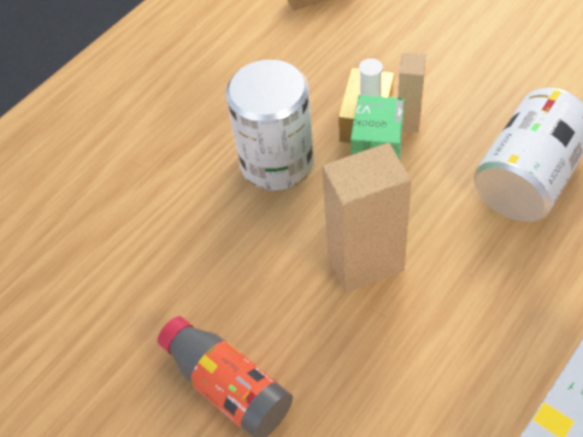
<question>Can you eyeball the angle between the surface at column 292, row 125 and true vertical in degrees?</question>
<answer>Around 0 deg</answer>
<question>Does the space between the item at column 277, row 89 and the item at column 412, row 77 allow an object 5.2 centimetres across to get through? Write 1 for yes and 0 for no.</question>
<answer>1</answer>
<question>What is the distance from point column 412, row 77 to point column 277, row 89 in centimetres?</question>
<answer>Around 13.2 centimetres</answer>
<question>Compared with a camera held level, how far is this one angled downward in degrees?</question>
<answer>Around 55 deg</answer>
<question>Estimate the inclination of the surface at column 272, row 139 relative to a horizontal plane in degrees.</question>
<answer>Around 90 deg</answer>
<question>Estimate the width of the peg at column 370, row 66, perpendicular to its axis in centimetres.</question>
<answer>Around 2.2 centimetres</answer>
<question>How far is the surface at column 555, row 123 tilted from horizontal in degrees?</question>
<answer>Around 12 deg</answer>
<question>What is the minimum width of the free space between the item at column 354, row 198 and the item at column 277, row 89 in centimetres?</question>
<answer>Around 8.5 centimetres</answer>
